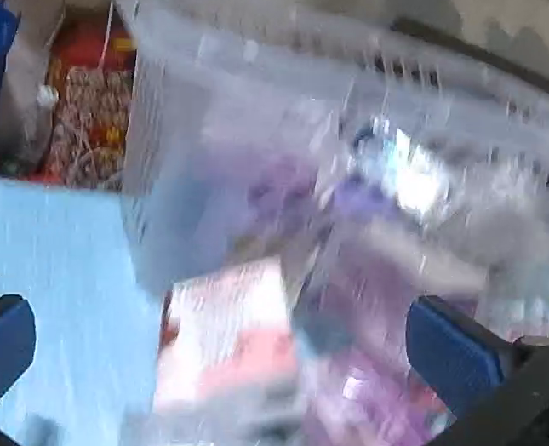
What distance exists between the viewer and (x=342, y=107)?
228 millimetres

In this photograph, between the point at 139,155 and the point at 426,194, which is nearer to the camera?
the point at 426,194

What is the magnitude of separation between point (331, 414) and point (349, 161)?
102 millimetres

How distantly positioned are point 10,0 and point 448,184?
2.558ft

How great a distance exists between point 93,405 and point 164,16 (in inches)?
6.02

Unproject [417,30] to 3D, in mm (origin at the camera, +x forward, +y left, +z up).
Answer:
(1344, -324, 421)

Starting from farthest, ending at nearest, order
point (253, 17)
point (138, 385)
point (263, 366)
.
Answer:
point (253, 17) > point (138, 385) > point (263, 366)

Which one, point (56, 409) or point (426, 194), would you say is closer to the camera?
point (56, 409)

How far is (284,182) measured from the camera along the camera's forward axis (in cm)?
25.9

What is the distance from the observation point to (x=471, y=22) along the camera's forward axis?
127.3 cm

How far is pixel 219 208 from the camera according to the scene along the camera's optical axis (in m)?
0.261

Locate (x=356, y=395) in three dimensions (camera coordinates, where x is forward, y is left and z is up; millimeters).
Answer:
(224, -30, -63)

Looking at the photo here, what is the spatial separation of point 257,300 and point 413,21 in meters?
1.263

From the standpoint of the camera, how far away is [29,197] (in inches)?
13.52

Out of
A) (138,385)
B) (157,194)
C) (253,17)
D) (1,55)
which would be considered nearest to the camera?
(138,385)

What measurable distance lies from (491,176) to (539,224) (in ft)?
0.185

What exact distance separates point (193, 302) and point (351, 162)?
0.085 meters

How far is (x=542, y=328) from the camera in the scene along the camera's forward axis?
0.325m

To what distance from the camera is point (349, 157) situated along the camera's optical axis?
257 mm

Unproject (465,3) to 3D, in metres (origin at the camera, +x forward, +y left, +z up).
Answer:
(1.278, -0.421, 0.464)

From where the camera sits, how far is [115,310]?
28.2 cm

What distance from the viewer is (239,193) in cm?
25.8

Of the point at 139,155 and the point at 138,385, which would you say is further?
the point at 139,155
